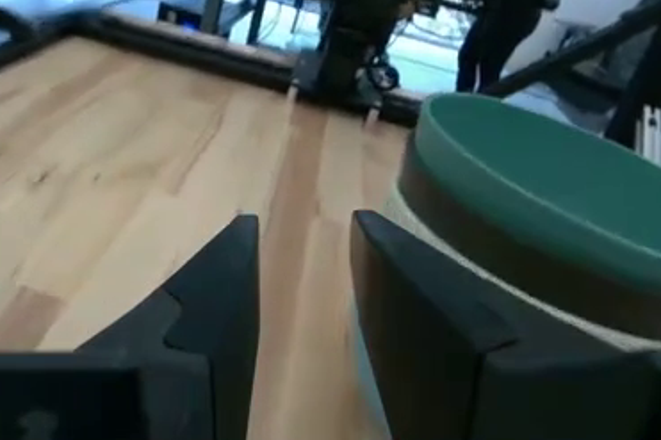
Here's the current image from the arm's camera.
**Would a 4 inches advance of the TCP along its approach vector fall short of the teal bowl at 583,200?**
Yes

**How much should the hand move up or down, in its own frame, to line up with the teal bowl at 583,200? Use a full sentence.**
The up/down move of the end effector in its own frame that lines it up with the teal bowl at 583,200 is 0.080 metres down.

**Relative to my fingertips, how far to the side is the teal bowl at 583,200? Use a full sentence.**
The side-to-side move that centers the gripper on the teal bowl at 583,200 is 0.167 metres right.

